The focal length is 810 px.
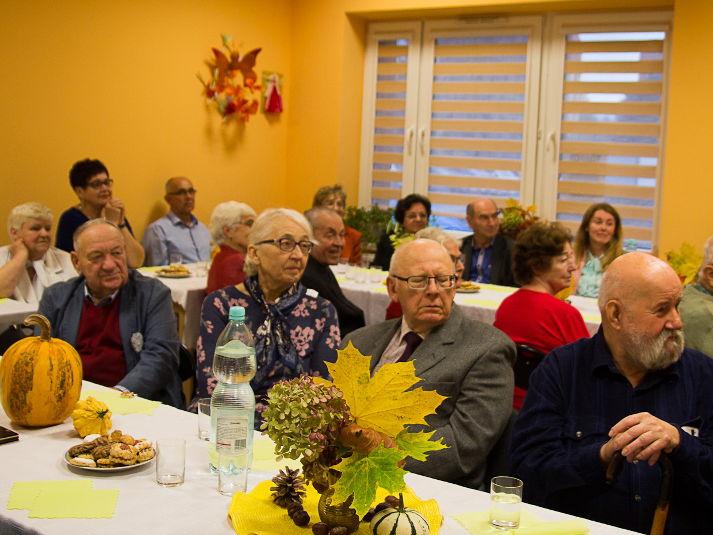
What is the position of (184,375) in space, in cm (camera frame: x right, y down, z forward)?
(-72, 46, 340)

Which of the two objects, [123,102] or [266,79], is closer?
[123,102]

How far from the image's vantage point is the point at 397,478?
57.0 inches

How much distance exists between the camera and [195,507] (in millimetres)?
1702

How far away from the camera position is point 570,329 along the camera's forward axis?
3.30m

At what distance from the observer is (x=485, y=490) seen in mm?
2353

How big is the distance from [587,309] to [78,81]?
3.99 metres

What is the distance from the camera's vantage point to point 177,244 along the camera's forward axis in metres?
6.44

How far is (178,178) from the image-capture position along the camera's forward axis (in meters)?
6.59

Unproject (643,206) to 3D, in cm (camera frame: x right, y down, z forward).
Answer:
(233, -50, 667)

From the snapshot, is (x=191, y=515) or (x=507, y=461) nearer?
(x=191, y=515)

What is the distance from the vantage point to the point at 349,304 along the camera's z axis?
4.30 m

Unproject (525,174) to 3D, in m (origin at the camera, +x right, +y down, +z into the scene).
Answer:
(1.46, -0.80, 7.08)

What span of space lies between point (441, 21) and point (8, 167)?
12.9 feet

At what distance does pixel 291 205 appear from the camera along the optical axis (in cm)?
798

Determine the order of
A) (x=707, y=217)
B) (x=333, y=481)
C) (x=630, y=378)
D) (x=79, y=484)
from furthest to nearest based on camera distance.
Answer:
1. (x=707, y=217)
2. (x=630, y=378)
3. (x=79, y=484)
4. (x=333, y=481)

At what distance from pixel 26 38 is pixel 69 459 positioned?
15.0 feet

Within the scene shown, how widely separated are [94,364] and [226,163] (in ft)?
14.4

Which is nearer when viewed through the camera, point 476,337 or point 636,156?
point 476,337

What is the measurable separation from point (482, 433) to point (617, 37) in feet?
17.5

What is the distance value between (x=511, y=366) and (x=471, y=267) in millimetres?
3661

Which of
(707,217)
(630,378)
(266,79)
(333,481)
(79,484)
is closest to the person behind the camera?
(333,481)

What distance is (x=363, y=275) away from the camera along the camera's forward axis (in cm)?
547
